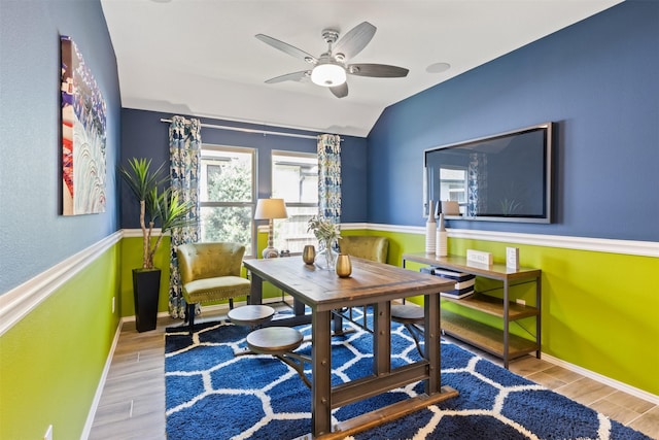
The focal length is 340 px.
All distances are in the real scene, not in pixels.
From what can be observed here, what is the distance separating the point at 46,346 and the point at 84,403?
0.91 metres

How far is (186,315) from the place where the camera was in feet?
12.5

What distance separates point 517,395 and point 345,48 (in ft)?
8.83

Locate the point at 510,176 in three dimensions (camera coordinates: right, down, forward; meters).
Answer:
(1.66, -0.40, 3.09)

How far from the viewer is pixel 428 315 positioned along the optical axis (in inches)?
87.8

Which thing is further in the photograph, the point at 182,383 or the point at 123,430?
the point at 182,383

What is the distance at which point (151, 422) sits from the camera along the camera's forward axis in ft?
6.56

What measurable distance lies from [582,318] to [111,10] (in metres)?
4.24

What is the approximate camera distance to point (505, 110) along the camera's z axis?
318 centimetres

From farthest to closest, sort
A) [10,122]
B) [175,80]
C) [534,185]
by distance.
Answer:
[175,80], [534,185], [10,122]

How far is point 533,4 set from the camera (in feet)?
7.88

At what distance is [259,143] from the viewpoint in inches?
176

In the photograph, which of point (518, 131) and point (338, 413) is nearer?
point (338, 413)

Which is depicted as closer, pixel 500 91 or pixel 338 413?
pixel 338 413

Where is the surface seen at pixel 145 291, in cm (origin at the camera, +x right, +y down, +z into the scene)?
(-187, 72, 342)

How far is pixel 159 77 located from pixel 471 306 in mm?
3888

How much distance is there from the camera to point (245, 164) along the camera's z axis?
14.7ft

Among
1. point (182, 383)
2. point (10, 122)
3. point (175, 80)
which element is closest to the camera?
point (10, 122)

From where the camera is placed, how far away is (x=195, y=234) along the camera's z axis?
396cm

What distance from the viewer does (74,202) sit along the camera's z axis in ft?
5.08

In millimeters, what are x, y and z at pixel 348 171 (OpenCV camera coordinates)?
(292, -741, 5141)

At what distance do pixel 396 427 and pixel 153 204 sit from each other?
318 cm

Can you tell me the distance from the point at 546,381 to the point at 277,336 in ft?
6.60
